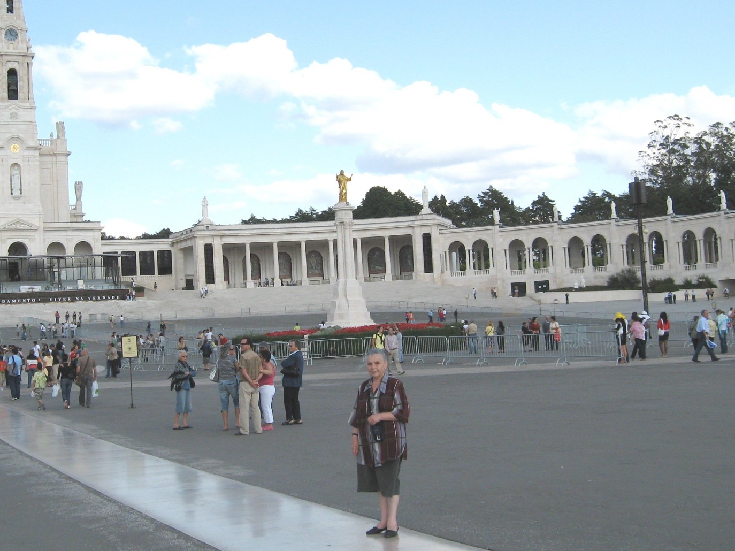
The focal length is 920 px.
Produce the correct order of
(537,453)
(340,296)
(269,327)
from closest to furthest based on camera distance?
(537,453) → (340,296) → (269,327)

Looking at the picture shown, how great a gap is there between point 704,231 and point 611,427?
7271 centimetres

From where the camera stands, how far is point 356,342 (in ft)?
109

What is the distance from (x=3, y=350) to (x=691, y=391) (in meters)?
25.9

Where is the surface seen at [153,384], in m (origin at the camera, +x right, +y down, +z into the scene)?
(-6.62, 3.38, 28.22)

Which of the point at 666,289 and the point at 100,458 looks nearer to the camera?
the point at 100,458

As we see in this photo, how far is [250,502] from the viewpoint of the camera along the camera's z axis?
9.08 m

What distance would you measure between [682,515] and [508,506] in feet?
4.85

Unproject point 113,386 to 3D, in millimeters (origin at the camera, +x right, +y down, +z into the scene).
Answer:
(-7816, 3419, 27927)

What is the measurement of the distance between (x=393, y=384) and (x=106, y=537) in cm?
281

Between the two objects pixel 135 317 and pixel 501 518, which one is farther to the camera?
pixel 135 317

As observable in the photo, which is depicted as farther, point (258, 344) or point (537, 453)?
point (258, 344)

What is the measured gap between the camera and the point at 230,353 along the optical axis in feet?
51.2

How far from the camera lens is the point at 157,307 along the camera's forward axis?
7027 centimetres

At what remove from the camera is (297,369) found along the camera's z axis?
1587 centimetres

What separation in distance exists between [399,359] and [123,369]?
12432 mm

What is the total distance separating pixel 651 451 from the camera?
37.3 ft

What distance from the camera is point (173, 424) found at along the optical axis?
662 inches

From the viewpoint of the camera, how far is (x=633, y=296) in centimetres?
6992

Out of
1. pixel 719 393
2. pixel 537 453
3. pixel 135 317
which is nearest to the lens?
pixel 537 453

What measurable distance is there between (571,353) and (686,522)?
73.2 ft

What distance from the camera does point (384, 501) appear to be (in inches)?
292

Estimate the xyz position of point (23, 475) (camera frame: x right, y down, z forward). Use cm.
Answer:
(-430, 251, 1131)
